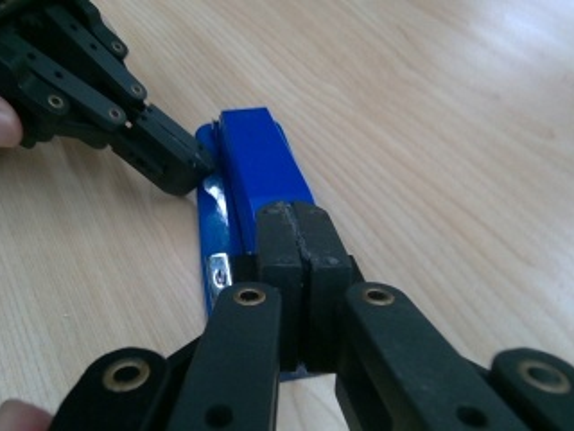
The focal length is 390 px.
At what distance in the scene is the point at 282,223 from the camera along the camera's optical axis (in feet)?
0.299

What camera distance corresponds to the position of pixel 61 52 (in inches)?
5.99

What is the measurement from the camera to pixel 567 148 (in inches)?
9.82

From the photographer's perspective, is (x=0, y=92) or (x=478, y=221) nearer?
(x=0, y=92)

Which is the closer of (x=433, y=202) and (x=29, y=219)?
(x=29, y=219)

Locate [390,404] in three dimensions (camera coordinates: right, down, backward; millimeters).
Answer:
(14, 26, -54)

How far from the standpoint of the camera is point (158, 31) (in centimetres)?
27.5

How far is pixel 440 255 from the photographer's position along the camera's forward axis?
0.630 feet

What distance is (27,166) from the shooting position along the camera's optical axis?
0.193m

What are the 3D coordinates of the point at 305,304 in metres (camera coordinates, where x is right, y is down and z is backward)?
(0.004, 0.018, -0.078)

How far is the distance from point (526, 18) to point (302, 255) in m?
0.371

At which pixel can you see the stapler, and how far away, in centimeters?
(259,166), 16.0 centimeters

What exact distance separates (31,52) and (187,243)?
3.79 inches

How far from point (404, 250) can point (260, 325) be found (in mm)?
143

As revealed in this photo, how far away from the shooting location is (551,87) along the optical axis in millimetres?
286

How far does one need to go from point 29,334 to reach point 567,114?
331mm

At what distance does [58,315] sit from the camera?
0.498ft

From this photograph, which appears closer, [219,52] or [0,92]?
[0,92]
